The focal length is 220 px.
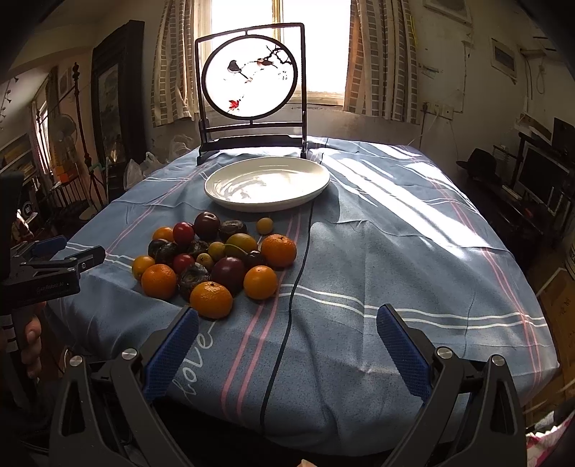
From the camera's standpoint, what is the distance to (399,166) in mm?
581

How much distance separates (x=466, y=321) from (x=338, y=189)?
330 mm

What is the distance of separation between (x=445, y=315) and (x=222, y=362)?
23.7 centimetres

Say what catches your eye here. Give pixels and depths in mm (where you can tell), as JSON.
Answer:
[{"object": "bird screen", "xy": [252, 86], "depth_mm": 552}, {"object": "black cable", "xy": [297, 279]}, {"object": "white plate", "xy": [268, 207], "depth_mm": 350}]

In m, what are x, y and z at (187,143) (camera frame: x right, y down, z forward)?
(-0.720, -0.719, 1.342)

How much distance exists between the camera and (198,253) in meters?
0.277

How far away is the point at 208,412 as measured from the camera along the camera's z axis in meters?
0.144

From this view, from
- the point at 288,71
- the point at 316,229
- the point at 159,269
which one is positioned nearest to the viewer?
the point at 159,269

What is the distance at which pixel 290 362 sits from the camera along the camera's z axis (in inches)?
6.44

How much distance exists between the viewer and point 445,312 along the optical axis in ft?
0.652

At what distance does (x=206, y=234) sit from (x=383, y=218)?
0.290 metres

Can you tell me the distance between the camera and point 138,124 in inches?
49.01

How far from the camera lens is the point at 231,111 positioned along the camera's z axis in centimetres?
59.9

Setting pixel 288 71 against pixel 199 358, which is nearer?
pixel 199 358

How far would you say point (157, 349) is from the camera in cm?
6.8

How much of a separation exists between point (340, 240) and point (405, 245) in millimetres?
101

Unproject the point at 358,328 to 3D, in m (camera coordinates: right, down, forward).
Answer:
(0.065, 0.079, 0.192)

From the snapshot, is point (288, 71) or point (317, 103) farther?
point (317, 103)
